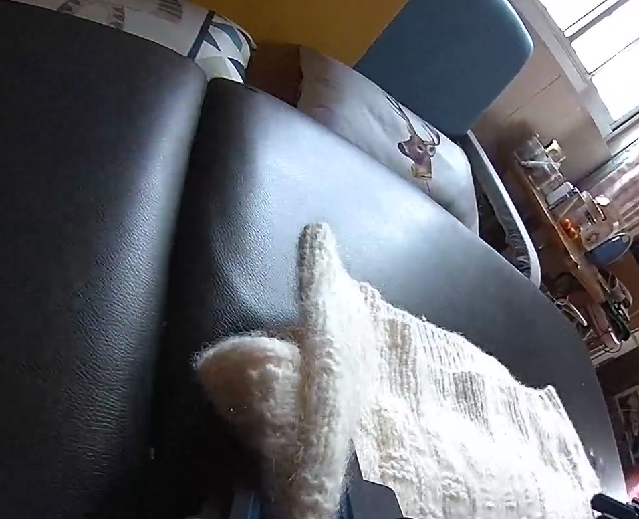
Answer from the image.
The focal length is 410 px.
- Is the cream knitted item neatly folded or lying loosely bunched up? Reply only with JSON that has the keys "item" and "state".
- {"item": "cream knitted item", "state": "loosely bunched up"}
- Tell me the depth offset from the surface at (55, 335) to the cluttered shelf near (585, 245).
- 1.319 metres
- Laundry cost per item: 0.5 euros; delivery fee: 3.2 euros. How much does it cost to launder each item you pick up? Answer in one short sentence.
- Laundering each item costs 0.5 euros.
- Depth reading at the surface at (521, 177)?
- 1.262 metres
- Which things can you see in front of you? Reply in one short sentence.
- I can see a cream knitted item, a black leather-like seat, cushions, a blue chair back, a cluttered shelf and a window.
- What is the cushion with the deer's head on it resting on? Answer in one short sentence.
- It is resting on the black, leather-like seat.
- So how far is the surface at (1, 467) from the cluttered shelf near (585, 245)?
- 1.831 metres
